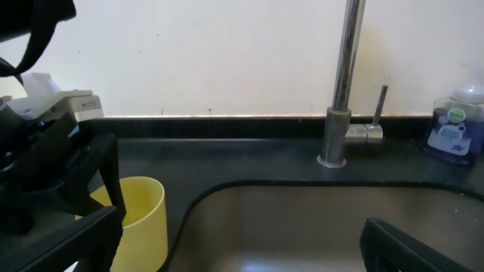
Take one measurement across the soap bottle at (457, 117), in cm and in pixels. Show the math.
True span ≈ 12.7 cm
Endpoints: (451, 162), (462, 89)
Span in the image = √((462 − 451)² + (162 − 89)²) = 74 px
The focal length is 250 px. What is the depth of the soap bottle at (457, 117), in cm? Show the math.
Depth = focal length × true span ÷ span in the image = 250 × 12.7 ÷ 74 = 42.9 cm
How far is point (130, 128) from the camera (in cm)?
52.9
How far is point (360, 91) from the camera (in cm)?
50.0
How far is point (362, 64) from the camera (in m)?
0.479
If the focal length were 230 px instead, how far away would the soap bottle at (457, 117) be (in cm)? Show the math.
Depth = focal length × true span ÷ span in the image = 230 × 12.7 ÷ 74 = 39.5 cm
